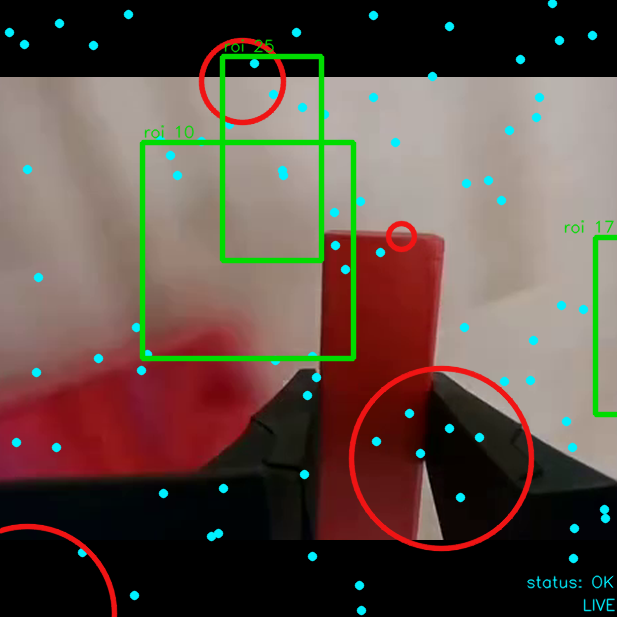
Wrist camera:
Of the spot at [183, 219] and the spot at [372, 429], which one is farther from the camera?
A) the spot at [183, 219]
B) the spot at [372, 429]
A
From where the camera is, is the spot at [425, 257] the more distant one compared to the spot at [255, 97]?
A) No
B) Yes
A
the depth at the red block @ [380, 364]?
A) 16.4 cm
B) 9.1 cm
B
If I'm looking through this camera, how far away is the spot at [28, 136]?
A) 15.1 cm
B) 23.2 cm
B
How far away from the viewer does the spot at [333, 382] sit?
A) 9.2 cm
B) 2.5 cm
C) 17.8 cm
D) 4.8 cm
A
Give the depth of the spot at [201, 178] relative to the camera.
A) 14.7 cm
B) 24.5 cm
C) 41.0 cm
B
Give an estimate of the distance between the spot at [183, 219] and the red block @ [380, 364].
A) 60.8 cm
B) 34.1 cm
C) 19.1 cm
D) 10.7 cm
C
